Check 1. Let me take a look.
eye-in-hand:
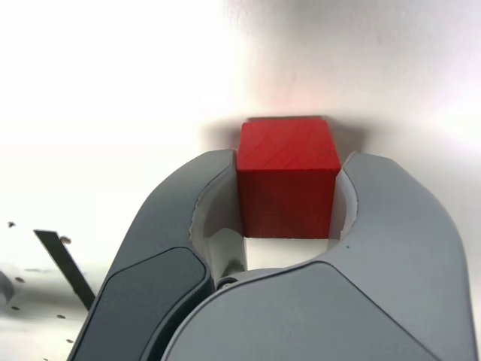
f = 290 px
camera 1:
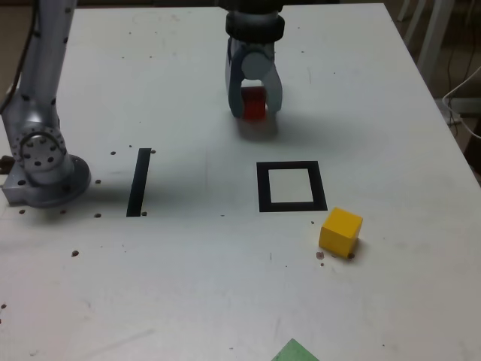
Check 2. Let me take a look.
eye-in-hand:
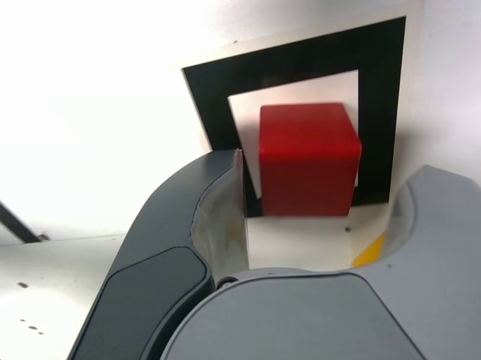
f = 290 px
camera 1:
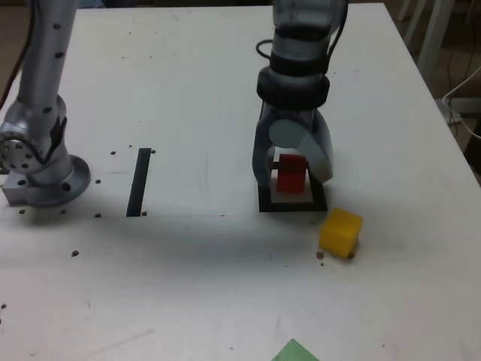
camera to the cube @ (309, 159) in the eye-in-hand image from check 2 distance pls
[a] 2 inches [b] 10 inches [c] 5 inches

[c]

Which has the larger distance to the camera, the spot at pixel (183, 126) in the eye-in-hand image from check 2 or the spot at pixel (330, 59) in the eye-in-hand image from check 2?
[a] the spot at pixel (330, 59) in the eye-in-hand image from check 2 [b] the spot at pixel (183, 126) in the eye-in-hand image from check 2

[b]

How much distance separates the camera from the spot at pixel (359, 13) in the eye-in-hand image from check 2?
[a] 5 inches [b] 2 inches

[a]

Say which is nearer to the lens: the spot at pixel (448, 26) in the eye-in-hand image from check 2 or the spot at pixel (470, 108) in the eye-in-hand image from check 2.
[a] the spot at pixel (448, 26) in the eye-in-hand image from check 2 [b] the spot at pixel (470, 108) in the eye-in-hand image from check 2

[a]

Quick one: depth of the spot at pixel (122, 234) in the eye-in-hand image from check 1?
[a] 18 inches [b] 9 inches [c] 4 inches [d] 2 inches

[b]

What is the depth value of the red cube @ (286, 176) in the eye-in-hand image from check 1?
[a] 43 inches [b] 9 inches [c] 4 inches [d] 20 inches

[c]

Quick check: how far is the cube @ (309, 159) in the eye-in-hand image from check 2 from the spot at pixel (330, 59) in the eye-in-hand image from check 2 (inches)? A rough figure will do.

2 inches.

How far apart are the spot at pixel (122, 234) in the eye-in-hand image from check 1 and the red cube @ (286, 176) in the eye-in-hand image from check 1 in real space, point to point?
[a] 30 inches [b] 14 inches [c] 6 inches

[c]

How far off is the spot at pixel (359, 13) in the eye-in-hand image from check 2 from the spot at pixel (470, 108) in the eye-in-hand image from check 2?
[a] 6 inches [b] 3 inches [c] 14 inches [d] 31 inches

[b]

